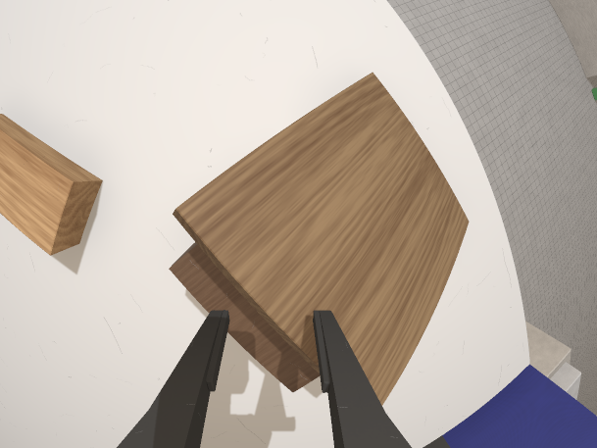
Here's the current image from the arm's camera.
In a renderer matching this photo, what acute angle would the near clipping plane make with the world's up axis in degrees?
78
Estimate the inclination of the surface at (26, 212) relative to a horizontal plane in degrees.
0
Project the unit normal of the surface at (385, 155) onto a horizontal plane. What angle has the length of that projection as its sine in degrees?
32
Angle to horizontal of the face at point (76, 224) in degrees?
90
